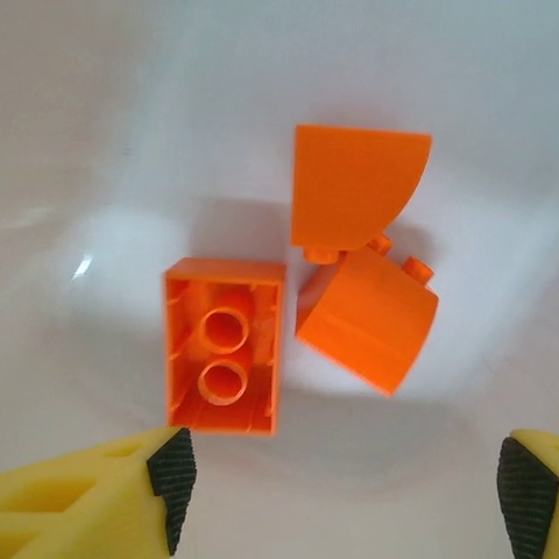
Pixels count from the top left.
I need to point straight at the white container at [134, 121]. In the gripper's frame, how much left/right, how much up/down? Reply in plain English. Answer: The sideways and vertical offset from the gripper's axis to the white container at [134, 121] is 6 centimetres left and 6 centimetres up.
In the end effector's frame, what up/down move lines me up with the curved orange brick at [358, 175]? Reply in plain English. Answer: For the arm to point straight at the curved orange brick at [358, 175], its up/down shift in the gripper frame is 5 centimetres up.
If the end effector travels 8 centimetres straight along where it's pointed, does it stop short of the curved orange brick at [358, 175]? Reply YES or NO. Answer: NO
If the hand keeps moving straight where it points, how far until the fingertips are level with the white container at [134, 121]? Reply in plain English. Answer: The gripper's remaining advance to be level with the white container at [134, 121] is 6 centimetres.
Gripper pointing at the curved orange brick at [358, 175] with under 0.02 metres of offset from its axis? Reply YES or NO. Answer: NO
